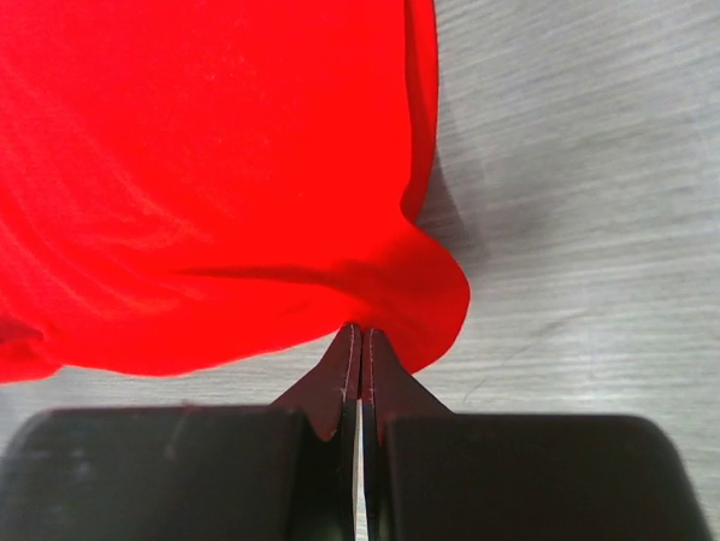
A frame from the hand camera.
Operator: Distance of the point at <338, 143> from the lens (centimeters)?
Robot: roughly 20.3 centimeters
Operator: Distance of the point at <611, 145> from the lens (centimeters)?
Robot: roughly 15.7 centimeters
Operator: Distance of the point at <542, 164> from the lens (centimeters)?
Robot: roughly 17.0 centimeters
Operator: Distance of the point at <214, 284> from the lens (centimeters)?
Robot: roughly 26.1 centimeters
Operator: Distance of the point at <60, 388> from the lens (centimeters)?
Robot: roughly 45.1 centimeters
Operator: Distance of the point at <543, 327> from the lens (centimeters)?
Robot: roughly 19.1 centimeters
